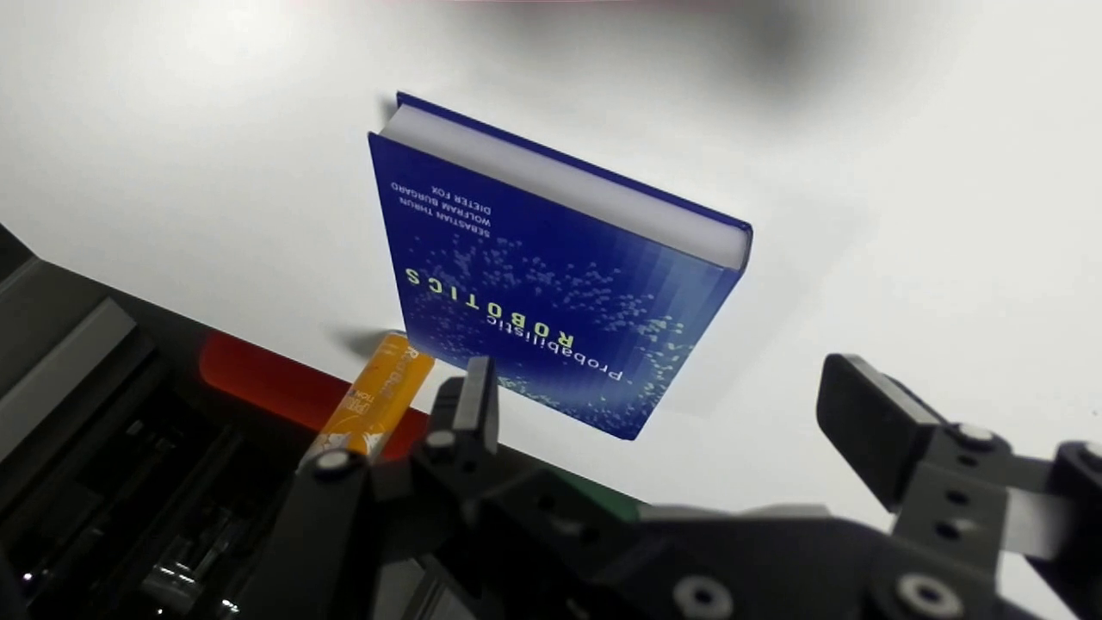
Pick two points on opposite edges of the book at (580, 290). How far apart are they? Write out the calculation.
Real span ≈ 20.1 cm
Opposite edges: (383, 216), (700, 336)
Apparent span = √((700 − 383)² + (336 − 216)²) = 339 px
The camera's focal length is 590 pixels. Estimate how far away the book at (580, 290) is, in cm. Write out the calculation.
Distance = focal length × real span / apparent span = 590 × 20.1 / 339 = 35.0 cm
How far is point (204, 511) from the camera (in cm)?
448.7
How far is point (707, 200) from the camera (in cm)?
29.8
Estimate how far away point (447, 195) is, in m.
0.32
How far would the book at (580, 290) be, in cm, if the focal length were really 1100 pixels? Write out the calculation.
Distance = focal length × real span / apparent span = 1100 × 20.1 / 339 = 65.2 cm
